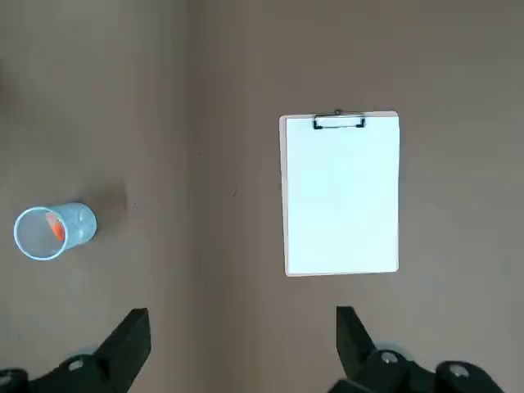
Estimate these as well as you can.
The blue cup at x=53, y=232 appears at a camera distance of 57.7 cm.
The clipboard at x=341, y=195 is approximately 22.2 cm in width.
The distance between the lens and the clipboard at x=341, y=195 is 60.4 cm.
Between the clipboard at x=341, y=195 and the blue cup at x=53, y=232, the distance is 53.9 cm.
